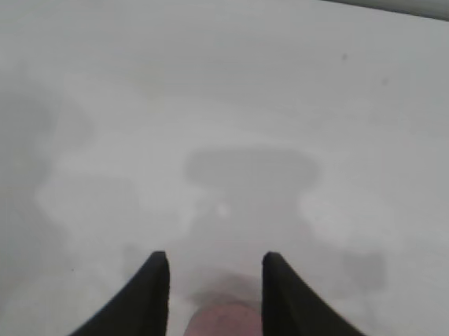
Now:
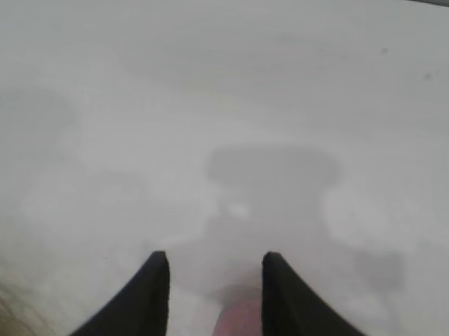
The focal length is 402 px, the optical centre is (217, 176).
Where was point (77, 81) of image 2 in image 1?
[39, 85]
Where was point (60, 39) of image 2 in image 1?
[21, 43]
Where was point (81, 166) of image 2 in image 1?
[45, 172]
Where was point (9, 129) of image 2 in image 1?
out of view
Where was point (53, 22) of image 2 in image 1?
[12, 25]
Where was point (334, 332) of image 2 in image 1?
on the gripper
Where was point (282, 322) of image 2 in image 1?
on the gripper
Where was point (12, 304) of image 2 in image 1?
out of view
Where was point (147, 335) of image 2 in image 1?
on the gripper
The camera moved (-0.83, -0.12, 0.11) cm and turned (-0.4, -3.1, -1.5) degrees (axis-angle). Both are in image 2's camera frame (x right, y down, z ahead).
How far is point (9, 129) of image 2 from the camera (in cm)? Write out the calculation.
In image 1: out of view, so can't triangulate
Depth ~ 33.3 cm
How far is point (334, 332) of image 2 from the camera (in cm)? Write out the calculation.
In image 1: it moves with the camera, so can't triangulate
Depth ~ 8.0 cm
